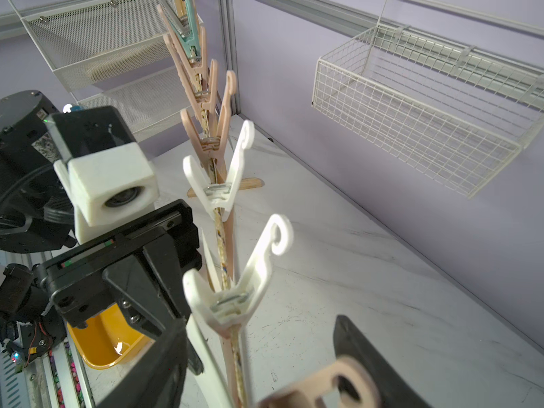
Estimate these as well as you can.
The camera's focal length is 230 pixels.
Input: How far does the surface at 292,17 lie from the point of view of this shot (inches)?
Output: 21.0 inches from the camera.
Input: Of the two, the surface at 370,387 and the surface at 359,289, which is closest to the camera?
Output: That would be the surface at 370,387.
Input: distance camera the surface at 123,386
(in inches)
Output: It's roughly 2.4 inches from the lens.
